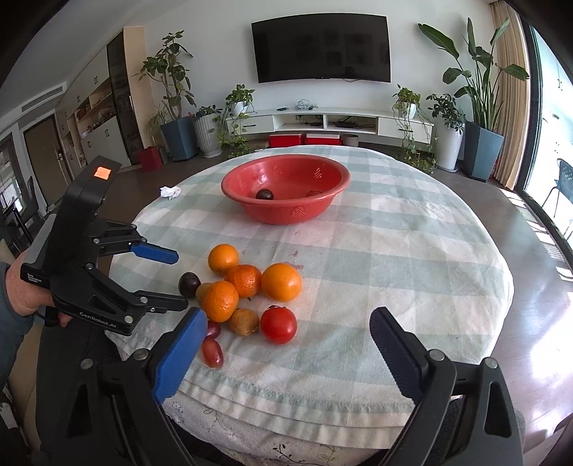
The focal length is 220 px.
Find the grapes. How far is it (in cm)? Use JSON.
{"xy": [212, 353], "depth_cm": 16.4}
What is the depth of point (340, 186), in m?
0.277
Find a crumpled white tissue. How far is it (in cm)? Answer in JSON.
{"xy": [169, 191], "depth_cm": 42.2}
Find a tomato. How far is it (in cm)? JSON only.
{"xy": [278, 325], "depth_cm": 17.3}
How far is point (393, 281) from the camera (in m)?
0.225
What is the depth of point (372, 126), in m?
1.820
